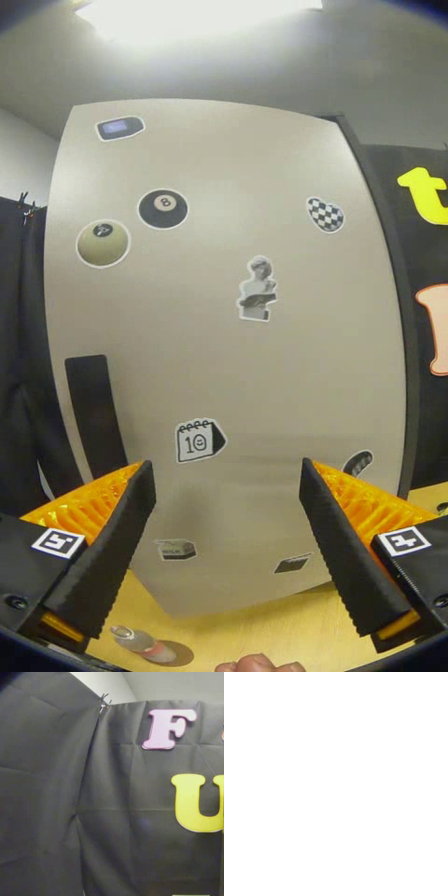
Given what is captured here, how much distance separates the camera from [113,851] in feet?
2.837

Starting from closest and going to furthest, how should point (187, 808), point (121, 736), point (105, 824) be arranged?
point (187, 808)
point (105, 824)
point (121, 736)

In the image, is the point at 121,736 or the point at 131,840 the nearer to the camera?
the point at 131,840

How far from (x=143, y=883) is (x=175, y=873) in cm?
18.3

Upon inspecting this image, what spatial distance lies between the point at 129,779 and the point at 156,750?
0.232 metres

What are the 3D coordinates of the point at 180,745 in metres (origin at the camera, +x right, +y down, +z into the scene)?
(0.356, -0.251, 0.921)

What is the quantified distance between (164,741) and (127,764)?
0.248 metres

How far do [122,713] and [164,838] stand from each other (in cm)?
95.1

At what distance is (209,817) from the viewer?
71.4 cm

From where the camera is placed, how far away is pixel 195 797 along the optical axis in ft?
2.546

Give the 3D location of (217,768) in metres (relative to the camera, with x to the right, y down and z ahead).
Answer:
(0.518, -0.106, 0.790)

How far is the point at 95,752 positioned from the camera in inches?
42.15

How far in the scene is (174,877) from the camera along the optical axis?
719 mm

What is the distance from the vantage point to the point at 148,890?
763 millimetres

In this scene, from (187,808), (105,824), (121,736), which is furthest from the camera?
(121,736)

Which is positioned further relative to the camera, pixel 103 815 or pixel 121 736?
pixel 121 736

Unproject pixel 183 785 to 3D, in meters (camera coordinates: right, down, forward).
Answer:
(0.348, 0.008, 0.820)

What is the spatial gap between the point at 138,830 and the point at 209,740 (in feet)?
2.214

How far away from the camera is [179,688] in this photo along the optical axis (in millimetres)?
1725

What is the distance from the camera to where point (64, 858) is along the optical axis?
800 mm

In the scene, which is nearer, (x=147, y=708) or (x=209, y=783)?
(x=209, y=783)

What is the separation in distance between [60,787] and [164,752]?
1.894 feet

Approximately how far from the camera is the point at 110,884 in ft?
2.710
